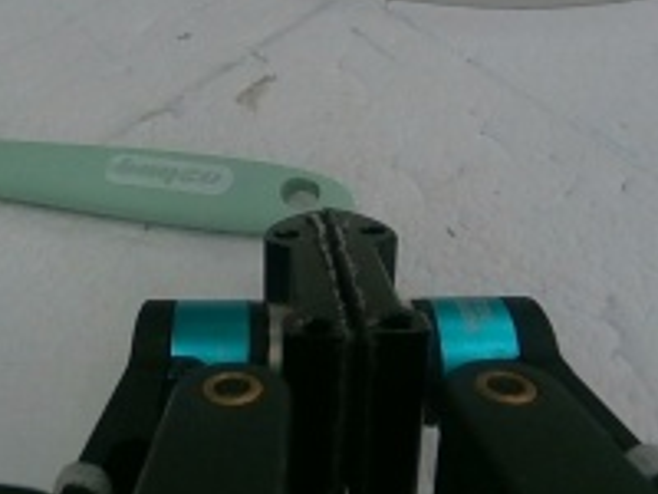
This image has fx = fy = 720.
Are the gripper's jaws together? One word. Yes
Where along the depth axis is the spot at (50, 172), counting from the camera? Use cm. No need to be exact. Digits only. 13
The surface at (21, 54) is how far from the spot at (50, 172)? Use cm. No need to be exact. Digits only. 4
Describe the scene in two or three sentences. A black gripper with shiny blue bands points out over a whitish, marked surface. Beyond its tips lies a pale green handle with a hole near its end, reaching out of view on the left. The edge of a pale object shows at the top.
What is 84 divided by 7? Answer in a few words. It is 12
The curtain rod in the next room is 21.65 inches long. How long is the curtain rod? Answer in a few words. 21.65 inches
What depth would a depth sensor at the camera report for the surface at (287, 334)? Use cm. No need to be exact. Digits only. 7
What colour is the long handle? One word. Green
